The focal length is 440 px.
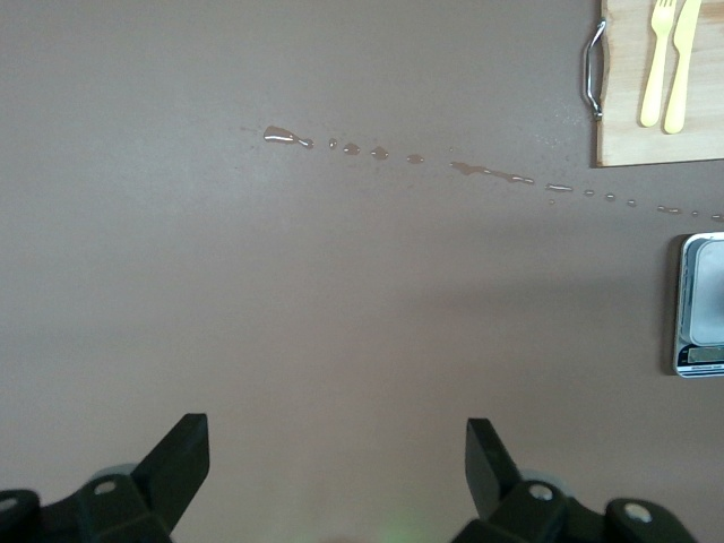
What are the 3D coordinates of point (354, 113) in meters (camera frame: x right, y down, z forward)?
(-0.014, -0.209, 0.563)

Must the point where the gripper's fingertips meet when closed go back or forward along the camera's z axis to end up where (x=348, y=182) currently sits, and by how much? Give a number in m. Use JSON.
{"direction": "forward", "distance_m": 0.416}

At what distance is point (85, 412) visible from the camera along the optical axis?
2.101ft

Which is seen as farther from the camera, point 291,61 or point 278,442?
point 278,442

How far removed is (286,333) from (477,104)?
0.399 metres

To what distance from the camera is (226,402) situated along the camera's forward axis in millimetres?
638

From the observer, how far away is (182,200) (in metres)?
0.583

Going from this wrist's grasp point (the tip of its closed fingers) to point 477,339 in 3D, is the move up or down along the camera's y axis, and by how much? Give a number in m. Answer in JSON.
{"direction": "down", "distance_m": 0.028}

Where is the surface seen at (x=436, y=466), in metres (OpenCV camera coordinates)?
(0.106, 0.286, 0.658)

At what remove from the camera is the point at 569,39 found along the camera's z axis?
544 millimetres

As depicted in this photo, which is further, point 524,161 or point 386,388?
point 386,388

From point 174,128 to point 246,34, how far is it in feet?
0.489

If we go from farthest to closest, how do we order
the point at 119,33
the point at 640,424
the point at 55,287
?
the point at 640,424
the point at 55,287
the point at 119,33

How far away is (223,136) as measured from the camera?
0.568 meters

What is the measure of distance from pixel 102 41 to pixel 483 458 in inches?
25.76

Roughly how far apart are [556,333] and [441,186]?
0.869ft

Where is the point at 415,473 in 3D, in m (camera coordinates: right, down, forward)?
(0.076, 0.298, 0.660)

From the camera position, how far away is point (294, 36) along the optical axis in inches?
21.44

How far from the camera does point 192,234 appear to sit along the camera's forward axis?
1.943 ft

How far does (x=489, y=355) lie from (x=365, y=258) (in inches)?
8.86

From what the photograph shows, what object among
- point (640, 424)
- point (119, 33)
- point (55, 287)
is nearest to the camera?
point (119, 33)

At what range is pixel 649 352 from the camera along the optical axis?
0.625 meters

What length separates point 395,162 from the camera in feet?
1.886

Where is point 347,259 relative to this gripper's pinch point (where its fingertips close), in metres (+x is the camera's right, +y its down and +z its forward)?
(-0.014, -0.085, 0.435)

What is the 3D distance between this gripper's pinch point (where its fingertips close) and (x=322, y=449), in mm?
529

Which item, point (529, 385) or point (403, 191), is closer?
point (403, 191)

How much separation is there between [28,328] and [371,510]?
1.862ft
